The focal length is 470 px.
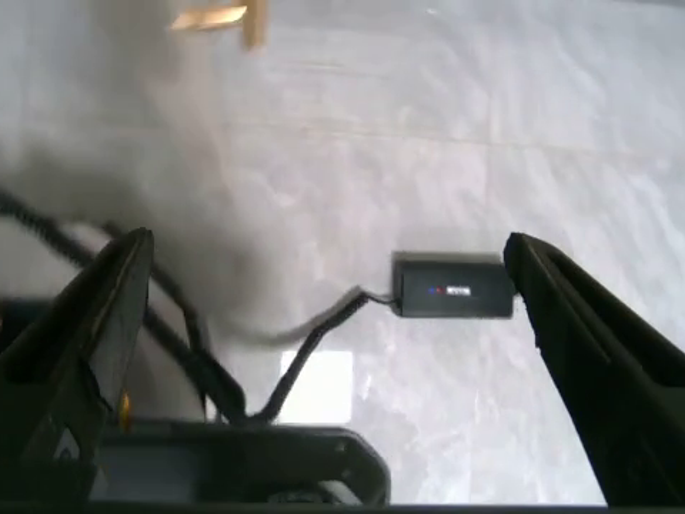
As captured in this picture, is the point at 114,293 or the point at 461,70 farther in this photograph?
the point at 461,70

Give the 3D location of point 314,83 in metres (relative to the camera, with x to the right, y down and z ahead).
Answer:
(-0.051, -0.300, 0.806)

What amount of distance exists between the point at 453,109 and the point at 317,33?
273 millimetres

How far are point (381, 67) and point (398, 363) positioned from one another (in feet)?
1.707

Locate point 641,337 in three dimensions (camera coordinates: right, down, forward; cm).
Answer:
(5.7, 1.5, 9.5)

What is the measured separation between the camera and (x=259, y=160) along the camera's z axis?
2.602 feet

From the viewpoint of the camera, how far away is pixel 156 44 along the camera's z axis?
75.1cm

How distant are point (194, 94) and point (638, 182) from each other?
0.829 m

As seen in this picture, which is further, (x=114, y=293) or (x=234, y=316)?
(x=234, y=316)

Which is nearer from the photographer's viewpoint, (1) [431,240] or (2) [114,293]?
(2) [114,293]

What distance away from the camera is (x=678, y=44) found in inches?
35.85

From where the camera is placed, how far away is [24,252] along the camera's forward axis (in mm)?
508

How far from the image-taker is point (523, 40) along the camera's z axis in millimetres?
865

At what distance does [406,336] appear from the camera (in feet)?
2.756

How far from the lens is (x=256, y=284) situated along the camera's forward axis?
0.798m

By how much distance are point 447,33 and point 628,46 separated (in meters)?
0.340

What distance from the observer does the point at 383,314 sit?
83.4cm

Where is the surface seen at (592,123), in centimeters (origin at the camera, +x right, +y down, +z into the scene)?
(45.8, -24.7, 90.8)

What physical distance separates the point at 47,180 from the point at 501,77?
806 millimetres

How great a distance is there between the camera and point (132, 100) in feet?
2.451
